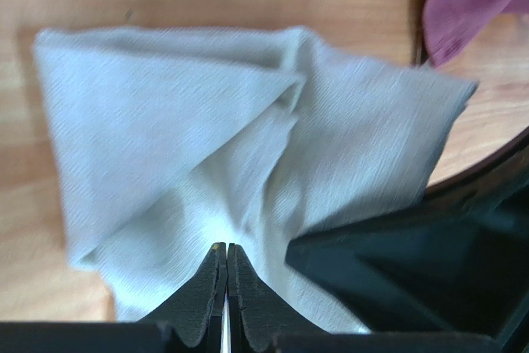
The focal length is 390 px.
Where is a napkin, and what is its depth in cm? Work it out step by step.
Location: (183, 138)
Endpoints: (57, 165), (425, 185)
Span in pixels = √((425 - 57)² + (185 - 165)²) = 369 px
True span ≈ 12.8 cm
Distance = focal length · true span / span in pixels = 390 · 12.8 / 369 = 13.5 cm
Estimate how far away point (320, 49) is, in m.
0.147
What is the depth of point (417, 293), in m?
0.127
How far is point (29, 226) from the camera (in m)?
0.141
